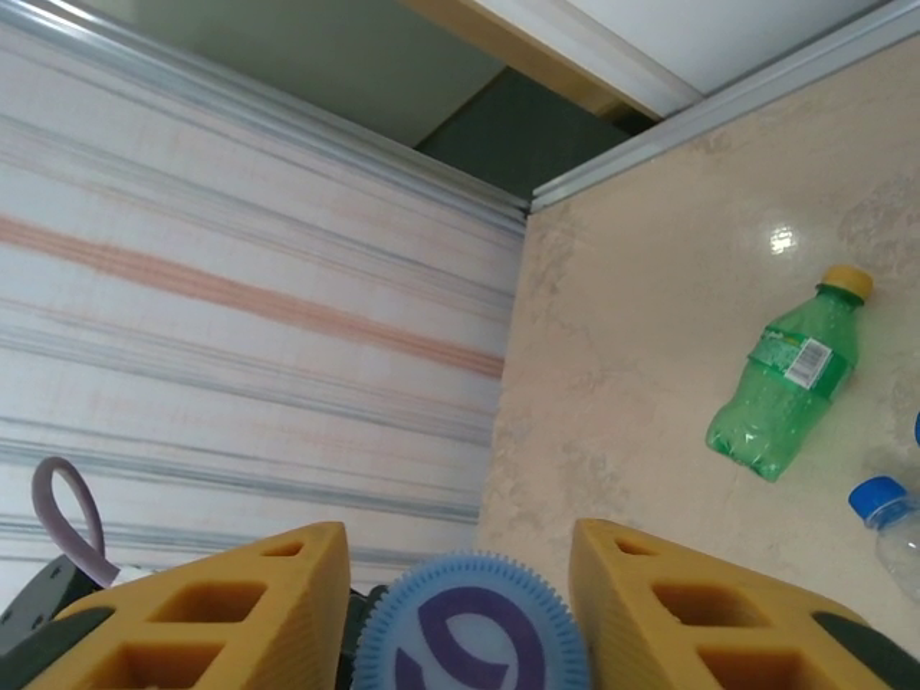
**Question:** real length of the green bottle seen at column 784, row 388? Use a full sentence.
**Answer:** The actual length of the green bottle seen at column 784, row 388 is close to 0.160 m.

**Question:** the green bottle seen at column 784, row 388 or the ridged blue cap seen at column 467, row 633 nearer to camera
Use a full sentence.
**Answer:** Looking at the green bottle seen at column 784, row 388 and the ridged blue cap seen at column 467, row 633, the camera sits closer to the ridged blue cap.

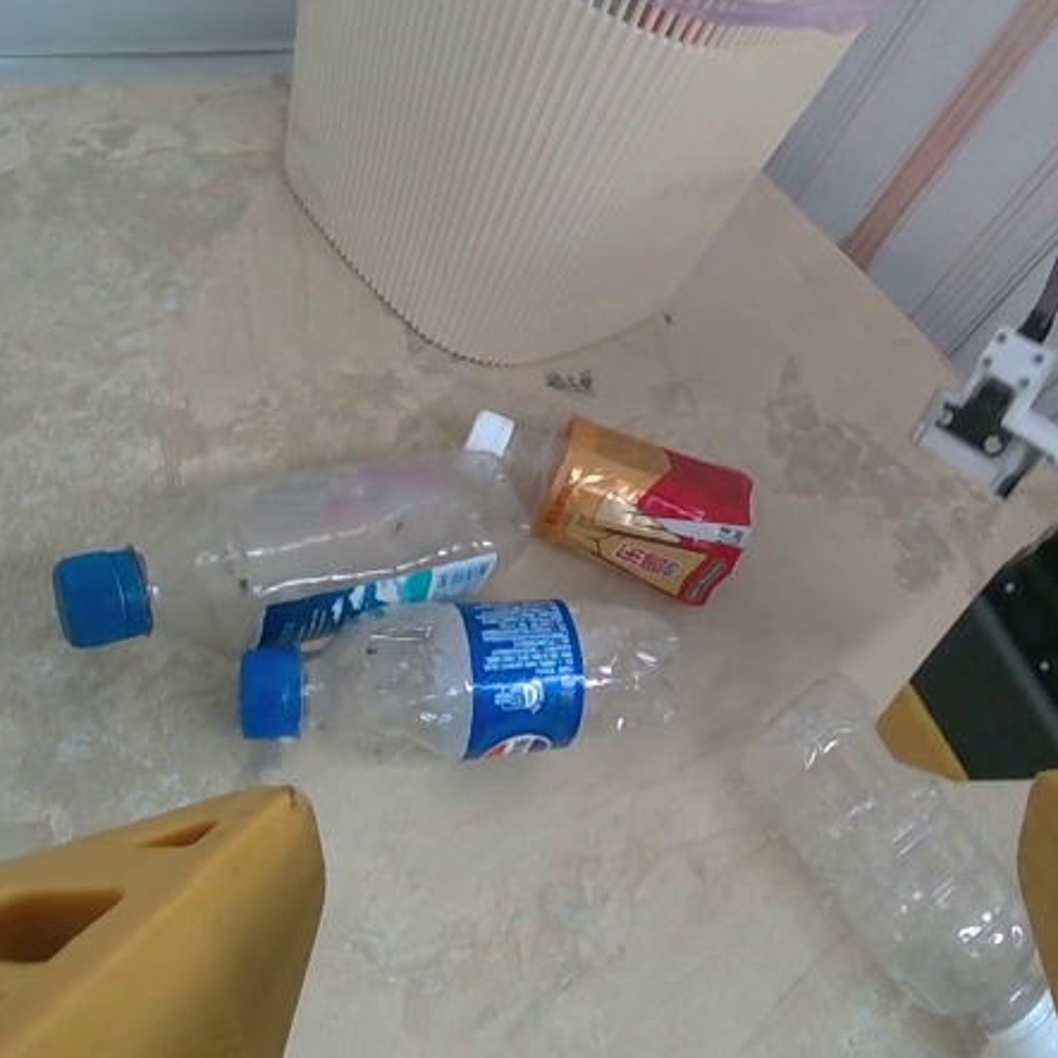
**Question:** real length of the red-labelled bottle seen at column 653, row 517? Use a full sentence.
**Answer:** The actual length of the red-labelled bottle seen at column 653, row 517 is close to 0.129 m.

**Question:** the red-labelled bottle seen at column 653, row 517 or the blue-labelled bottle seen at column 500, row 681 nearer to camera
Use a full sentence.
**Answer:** Looking at the red-labelled bottle seen at column 653, row 517 and the blue-labelled bottle seen at column 500, row 681, the camera sits closer to the blue-labelled bottle.

